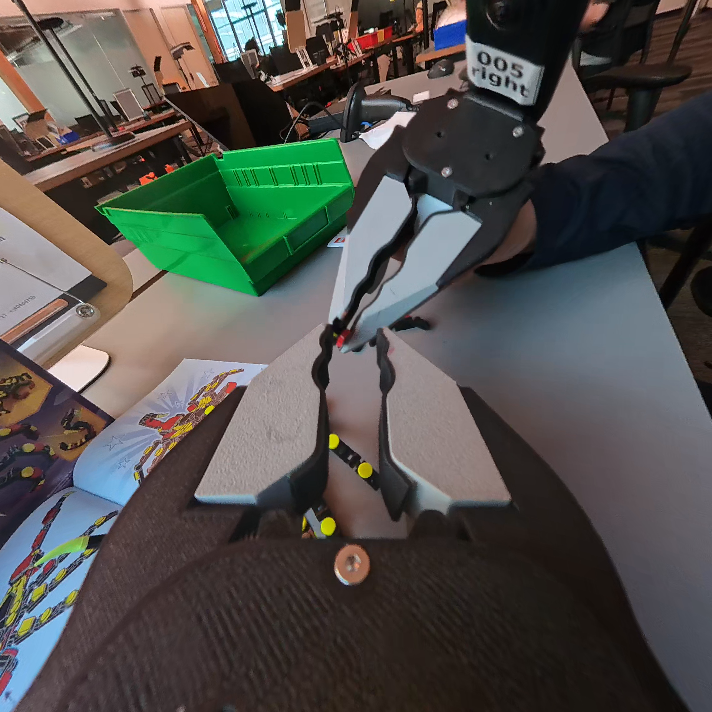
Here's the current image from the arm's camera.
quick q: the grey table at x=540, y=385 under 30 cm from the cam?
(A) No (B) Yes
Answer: B
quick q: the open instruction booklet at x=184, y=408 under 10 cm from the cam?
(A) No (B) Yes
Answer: A
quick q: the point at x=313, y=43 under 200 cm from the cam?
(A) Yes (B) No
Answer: B
